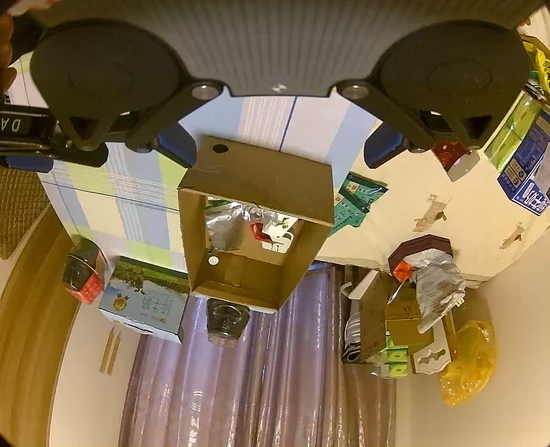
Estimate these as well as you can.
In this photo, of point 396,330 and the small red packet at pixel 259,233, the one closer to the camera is the small red packet at pixel 259,233.
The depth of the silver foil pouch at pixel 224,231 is 47.9 centimeters.
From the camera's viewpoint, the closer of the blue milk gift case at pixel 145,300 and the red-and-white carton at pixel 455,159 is the red-and-white carton.
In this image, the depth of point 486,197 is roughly 72.0 centimeters.
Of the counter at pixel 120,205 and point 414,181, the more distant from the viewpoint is point 414,181.
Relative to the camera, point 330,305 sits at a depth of 178.9 centimeters.
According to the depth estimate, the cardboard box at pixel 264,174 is 35.3 centimeters from the camera.
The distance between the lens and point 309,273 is 197.5 centimeters.
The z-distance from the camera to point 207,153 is 35.8 centimeters.
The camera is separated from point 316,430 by 124.1 centimeters.
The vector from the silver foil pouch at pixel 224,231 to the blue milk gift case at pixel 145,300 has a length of 40.7 centimeters.
